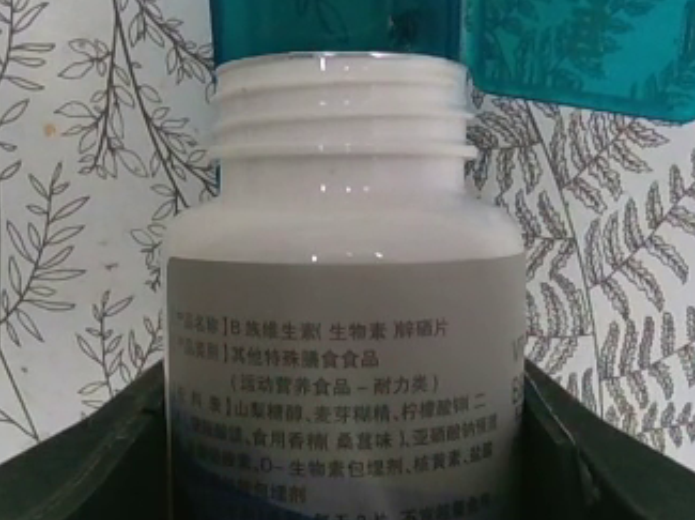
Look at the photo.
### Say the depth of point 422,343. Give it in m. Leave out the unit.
0.098

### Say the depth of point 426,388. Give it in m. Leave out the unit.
0.098

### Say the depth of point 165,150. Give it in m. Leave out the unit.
0.161

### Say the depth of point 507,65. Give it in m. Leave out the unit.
0.129

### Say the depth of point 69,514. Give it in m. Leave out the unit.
0.079

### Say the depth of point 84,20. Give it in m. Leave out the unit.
0.150

